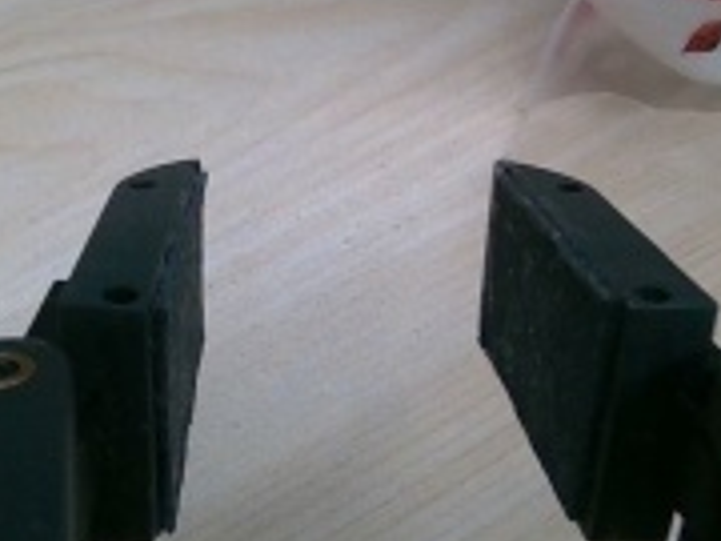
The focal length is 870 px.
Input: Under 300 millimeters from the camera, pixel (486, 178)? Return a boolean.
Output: true
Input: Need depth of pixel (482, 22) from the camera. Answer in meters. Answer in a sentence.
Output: The z-distance from the camera to pixel (482, 22) is 0.203 meters.
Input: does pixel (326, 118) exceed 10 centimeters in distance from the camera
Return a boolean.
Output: true
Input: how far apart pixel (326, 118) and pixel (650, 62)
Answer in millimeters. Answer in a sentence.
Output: The distance from pixel (326, 118) to pixel (650, 62) is 69 millimeters.
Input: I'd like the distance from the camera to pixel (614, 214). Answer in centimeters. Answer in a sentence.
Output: From the lens, pixel (614, 214) is about 9.8 centimeters away.
